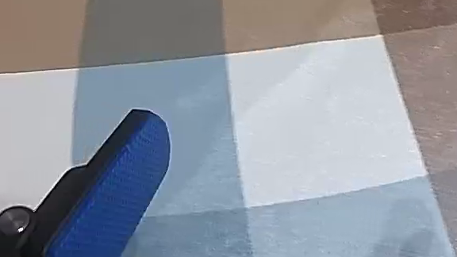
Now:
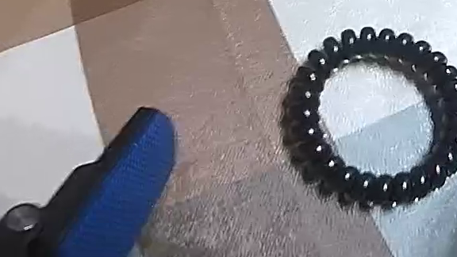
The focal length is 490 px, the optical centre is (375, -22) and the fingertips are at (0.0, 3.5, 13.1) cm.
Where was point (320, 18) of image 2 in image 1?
out of view
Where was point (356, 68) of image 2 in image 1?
out of view
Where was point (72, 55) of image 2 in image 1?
[381, 55]
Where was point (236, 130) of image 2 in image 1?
out of view
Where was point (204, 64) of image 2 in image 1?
out of view
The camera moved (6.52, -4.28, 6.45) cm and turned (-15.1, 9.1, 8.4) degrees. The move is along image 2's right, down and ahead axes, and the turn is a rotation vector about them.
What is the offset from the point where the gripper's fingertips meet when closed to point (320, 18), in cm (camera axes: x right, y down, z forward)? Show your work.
Same point in image 1: out of view, so can't triangulate
Depth ~ 15.0 cm
Right of the camera = (x - centre x) * depth / focal length = (320 - 375) * 15.0 / 490 = -1.7 cm
Down from the camera = (y - centre y) * depth / focal length = (18 - (-22)) * 15.0 / 490 = 1.2 cm
From the fingertips = (right, down, depth) - fingertips = (-1.7, 1.2, 15.0) - (0.0, 3.5, 13.1) = (-1.7, -2.3, 1.9) cm
Would the fingertips close on that exact spot? no
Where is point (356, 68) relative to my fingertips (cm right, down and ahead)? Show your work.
Same point in image 1: out of view, so can't triangulate
Depth ~ 14.4 cm
Right of the camera = (x - centre x) * depth / focal length = (356 - 375) * 14.4 / 490 = -0.6 cm
Down from the camera = (y - centre y) * depth / focal length = (68 - (-22)) * 14.4 / 490 = 2.6 cm
From the fingertips = (right, down, depth) - fingertips = (-0.6, 2.6, 14.4) - (0.0, 3.5, 13.1) = (-0.6, -0.9, 1.3) cm
Would the fingertips close on that exact spot? no
